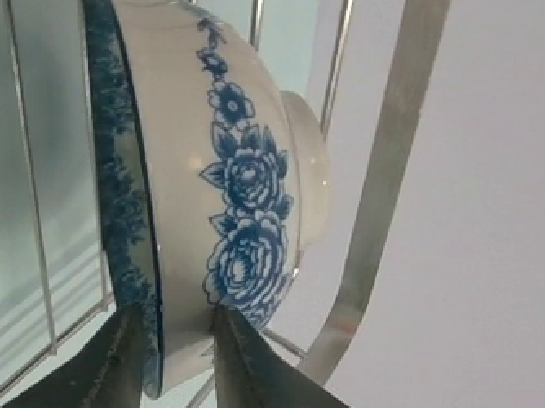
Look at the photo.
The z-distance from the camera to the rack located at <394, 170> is 248 millimetres.
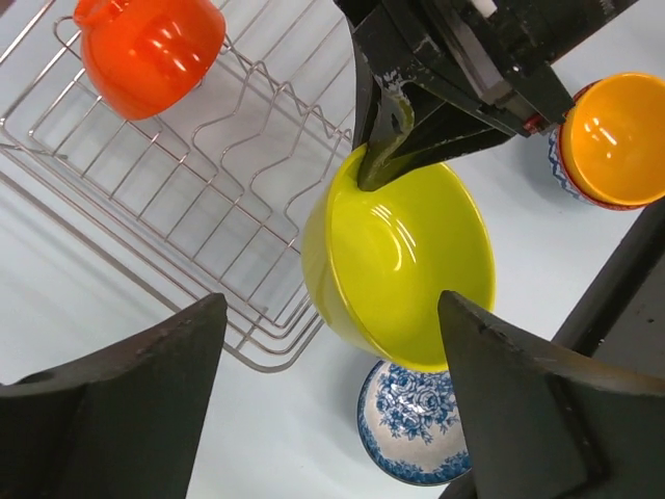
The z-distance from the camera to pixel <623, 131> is 363 millimetres.
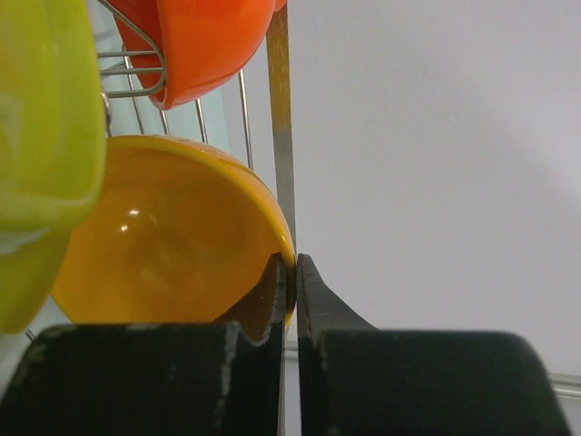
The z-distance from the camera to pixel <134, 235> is 177 millimetres.
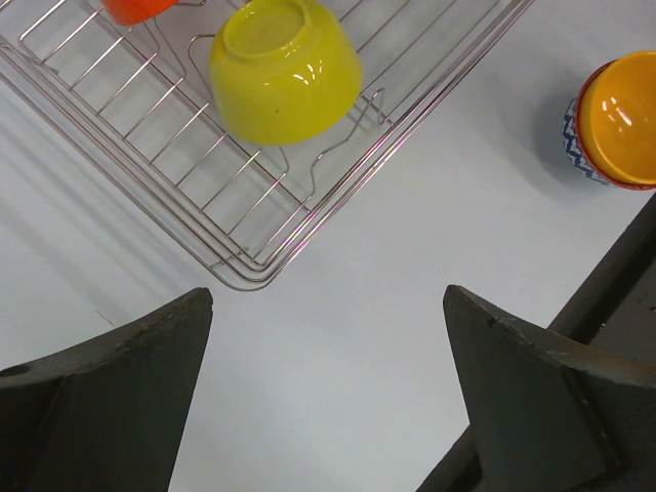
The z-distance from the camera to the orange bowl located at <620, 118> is 360 millimetres.
